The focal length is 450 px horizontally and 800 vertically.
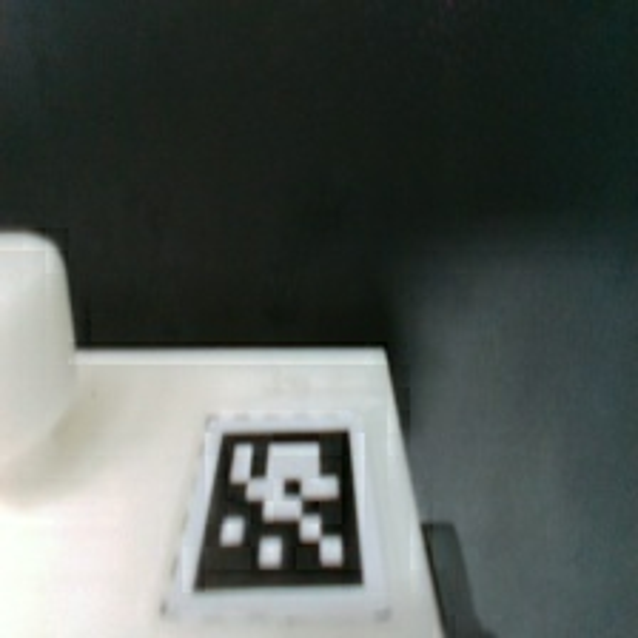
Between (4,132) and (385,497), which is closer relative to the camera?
(385,497)

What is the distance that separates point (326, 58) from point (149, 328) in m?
0.047

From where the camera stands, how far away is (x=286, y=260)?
0.090 m

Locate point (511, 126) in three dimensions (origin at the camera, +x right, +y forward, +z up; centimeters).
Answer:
(3.5, 8.5, 2.0)

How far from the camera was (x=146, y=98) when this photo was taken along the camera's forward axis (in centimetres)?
8.4

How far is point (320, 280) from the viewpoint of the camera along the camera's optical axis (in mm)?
91

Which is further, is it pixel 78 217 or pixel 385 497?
pixel 78 217

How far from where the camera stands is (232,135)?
0.085 metres

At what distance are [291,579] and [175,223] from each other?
5.1 centimetres

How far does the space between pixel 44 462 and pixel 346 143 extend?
5.8 centimetres

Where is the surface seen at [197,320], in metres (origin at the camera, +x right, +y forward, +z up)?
(-0.026, 0.093, -0.001)

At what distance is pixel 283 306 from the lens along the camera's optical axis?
9.2 cm

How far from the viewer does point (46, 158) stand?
0.086 m

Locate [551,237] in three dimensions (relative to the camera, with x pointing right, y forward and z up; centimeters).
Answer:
(4.5, 8.9, 0.8)

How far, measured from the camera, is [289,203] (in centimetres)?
8.8

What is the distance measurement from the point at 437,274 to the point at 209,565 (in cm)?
5.5

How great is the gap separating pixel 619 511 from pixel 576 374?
2.3cm

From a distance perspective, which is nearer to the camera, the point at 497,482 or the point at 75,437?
the point at 75,437

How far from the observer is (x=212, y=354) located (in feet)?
0.297

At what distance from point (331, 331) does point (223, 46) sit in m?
0.037

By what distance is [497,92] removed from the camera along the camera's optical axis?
0.274ft
